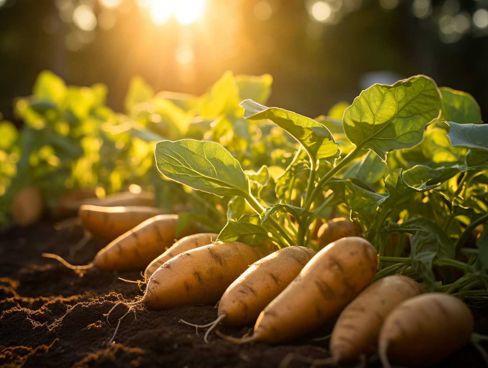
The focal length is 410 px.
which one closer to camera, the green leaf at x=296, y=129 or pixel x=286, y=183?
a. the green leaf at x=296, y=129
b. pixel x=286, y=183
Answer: a.
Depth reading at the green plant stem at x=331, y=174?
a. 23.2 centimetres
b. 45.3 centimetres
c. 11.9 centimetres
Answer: b.
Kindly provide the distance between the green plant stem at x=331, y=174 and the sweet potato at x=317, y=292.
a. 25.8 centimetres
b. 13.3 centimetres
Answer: b.
